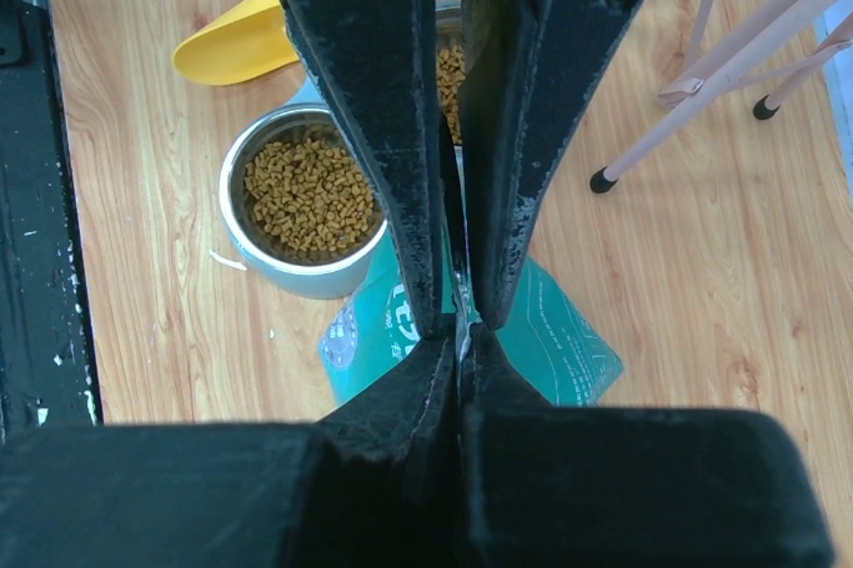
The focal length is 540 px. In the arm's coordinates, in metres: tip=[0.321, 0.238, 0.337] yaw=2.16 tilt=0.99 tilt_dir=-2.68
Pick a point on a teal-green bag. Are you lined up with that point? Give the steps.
Teal-green bag: pixel (558, 352)
Going straight down, the gripper lands at: (413, 324)
Error right in the image ~ 0.042 m
Error up in the image ~ -0.010 m
Image right, in the arm's axes = (cos(yaw), sin(yaw)) = (cos(2.16), sin(2.16)) = (-0.556, 0.831)
Image up, in the arm's axes = (-sin(yaw), cos(yaw)) = (-0.831, -0.556)
Move = error right * image right + error up * image up = 0.042 * (-0.556, 0.831) + (-0.010) * (-0.831, -0.556) = (-0.015, 0.040) m
New position = tip + move = (0.321, 0.238) + (-0.015, 0.040) = (0.306, 0.278) m
Length of the move = sqrt((-0.015)**2 + 0.040**2) = 0.043 m
Lined up (within 0.02 m)? 0.043 >= 0.02, so no
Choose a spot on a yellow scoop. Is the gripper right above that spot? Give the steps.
Yellow scoop: pixel (239, 49)
Going straight down, the gripper lands at: (413, 324)
Error right in the image ~ -0.142 m
Error up in the image ~ 0.223 m
Image right, in the arm's axes = (cos(yaw), sin(yaw)) = (cos(2.16), sin(2.16)) = (-0.556, 0.831)
Image up, in the arm's axes = (-sin(yaw), cos(yaw)) = (-0.831, -0.556)
Move = error right * image right + error up * image up = -0.142 * (-0.556, 0.831) + 0.223 * (-0.831, -0.556) = (-0.106, -0.242) m
New position = tip + move = (0.321, 0.238) + (-0.106, -0.242) = (0.215, -0.004) m
Length of the move = sqrt((-0.106)**2 + (-0.242)**2) = 0.264 m
Lined up (within 0.02 m)? 0.264 >= 0.02, so no
